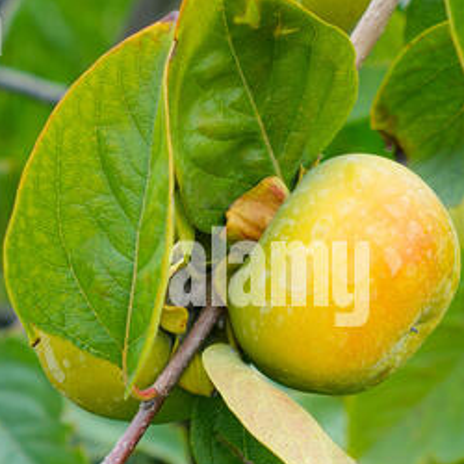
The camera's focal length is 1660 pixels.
Please report the distance between the lens and the green leaf at pixel (99, 208). Use cm.
44.3
Say the depth of pixel (95, 225). Use cm.
44.5
how far away is the unripe green persimmon fruit at pixel (385, 281) from the camera in this shot
Use cm.
43.8
Estimate depth: pixel (316, 353). Use cm.
44.1
pixel (49, 227) further than 20 cm from cam
Return a boolean.
True
Give me the range from the camera to pixel (205, 167). Use cm.
46.3
